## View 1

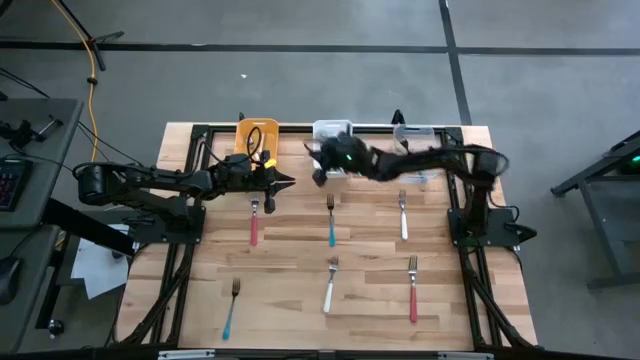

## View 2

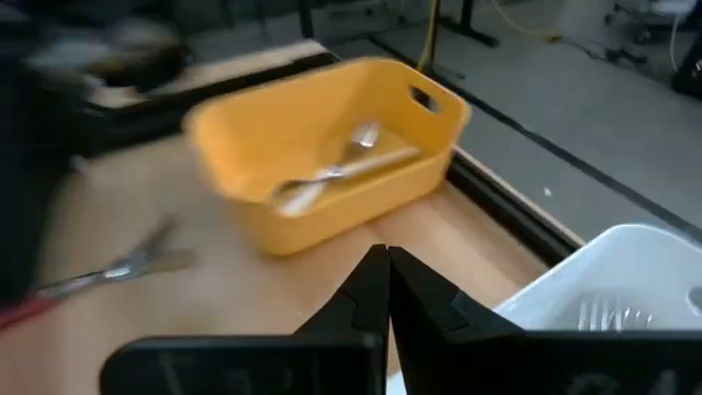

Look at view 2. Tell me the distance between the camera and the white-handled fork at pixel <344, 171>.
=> 0.340 m.
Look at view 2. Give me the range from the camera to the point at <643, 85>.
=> 2.171 m.
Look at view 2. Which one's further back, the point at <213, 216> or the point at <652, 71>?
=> The point at <652, 71>.
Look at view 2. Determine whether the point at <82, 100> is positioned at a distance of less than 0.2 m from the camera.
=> Yes.
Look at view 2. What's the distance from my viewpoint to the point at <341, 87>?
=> 0.363 m.
